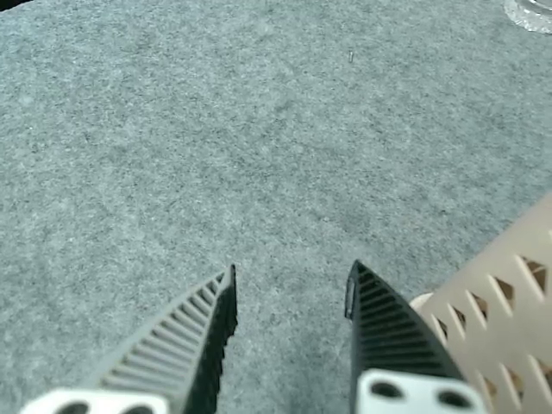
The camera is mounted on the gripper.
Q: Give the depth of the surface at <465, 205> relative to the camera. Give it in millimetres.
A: 207 millimetres
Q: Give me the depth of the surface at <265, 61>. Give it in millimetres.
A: 236 millimetres
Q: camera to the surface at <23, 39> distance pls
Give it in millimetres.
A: 218 millimetres
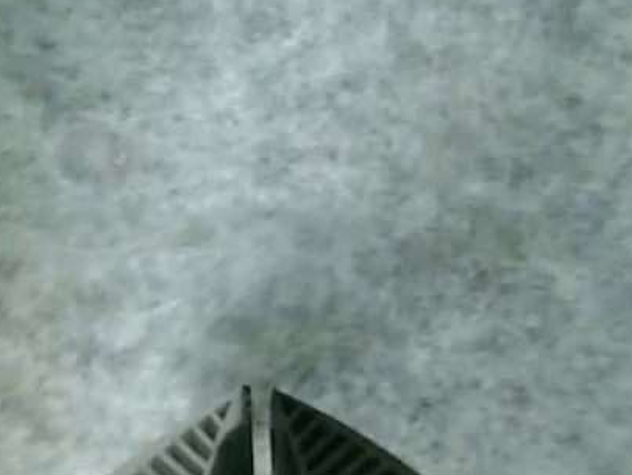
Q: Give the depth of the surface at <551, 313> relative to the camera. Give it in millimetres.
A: 122 millimetres
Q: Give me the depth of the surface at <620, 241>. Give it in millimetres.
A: 121 millimetres
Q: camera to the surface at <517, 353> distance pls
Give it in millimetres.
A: 122 millimetres
